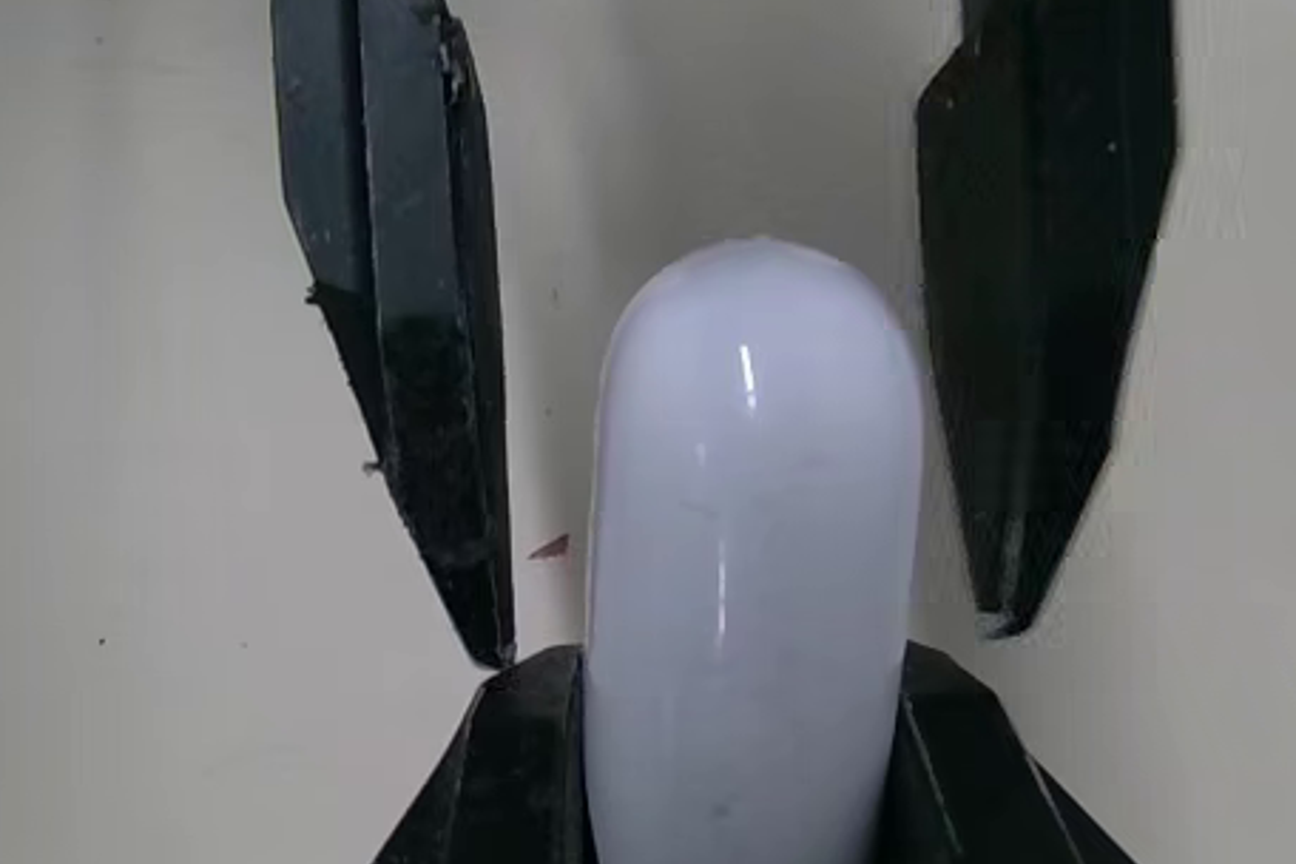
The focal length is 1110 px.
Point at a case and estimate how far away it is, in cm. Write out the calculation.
Pixel: (757, 444)
Edge pixels: (587, 610), (907, 630)
Apparent size = √((907 - 587)² + (630 - 610)²) = 321 px
True size ≈ 2.1 cm
Depth = focal length × true size / apparent size = 1110 × 2.1 / 321 = 7.3 cm
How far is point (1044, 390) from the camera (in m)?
0.087
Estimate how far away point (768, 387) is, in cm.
6.8
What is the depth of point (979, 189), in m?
0.097
